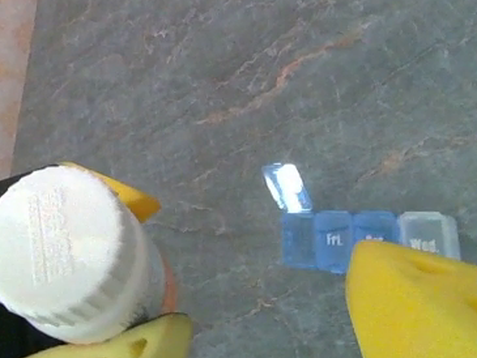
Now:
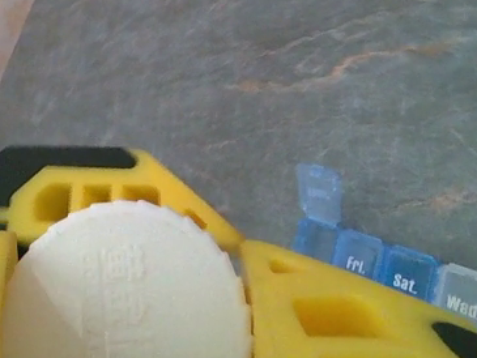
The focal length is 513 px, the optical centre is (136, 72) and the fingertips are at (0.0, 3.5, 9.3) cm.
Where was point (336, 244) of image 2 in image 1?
[314, 228]
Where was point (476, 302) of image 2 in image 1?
[433, 238]
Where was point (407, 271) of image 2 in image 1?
[374, 230]
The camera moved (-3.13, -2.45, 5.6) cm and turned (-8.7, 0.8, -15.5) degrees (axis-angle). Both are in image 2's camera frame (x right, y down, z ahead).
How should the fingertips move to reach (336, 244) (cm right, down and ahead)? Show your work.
In image 1: (314, 228)
Lens distortion: small
With the camera's turn undone = (314, 228) rotated by (8.7, -0.8, 15.5) degrees = (263, 185)
Parallax in x = 263 − 336 = -73 px
Pixels from centre = 263 − 136 = 127 px
Depth = (focal length × move right − pixels from centre × move ahead) ÷ parallax = (513 × (-3.13) − 127 × 5.6) ÷ (-73) = (-1605.69 − 711.2) ÷ (-73) = -2316.89 ÷ (-73) = 31.7 cm
Right of the camera ≈ 12.6 cm
Down from the camera ≈ 10.8 cm
From the fingertips = (right, down, depth) − fingertips = (12.6, 10.8, 31.7) − (0.0, 3.5, 9.3) = (12.6, 7.3, 22.4) cm
Is that point where the fingertips would close? no
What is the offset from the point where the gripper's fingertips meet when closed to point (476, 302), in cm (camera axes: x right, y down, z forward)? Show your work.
In image 1: (433, 238)
Lens distortion: small
With the camera's turn undone = (433, 238) rotated by (8.7, -0.8, 15.5) degrees = (368, 223)
Parallax in x = 368 − 476 = -108 px
Pixels from centre = 368 − 136 = 232 px
Depth = (focal length × move right − pixels from centre × move ahead) ÷ parallax = (513 × (-3.13) − 232 × 5.6) ÷ (-108) = (-1605.69 − 1299.2) ÷ (-108) = -2904.89 ÷ (-108) = 26.9 cm
Right of the camera ≈ 18.1 cm
Down from the camera ≈ 12.2 cm
From the fingertips = (right, down, depth) − fingertips = (18.1, 12.2, 26.9) − (0.0, 3.5, 9.3) = (18.1, 8.7, 17.6) cm
Is that point where the fingertips would close? no
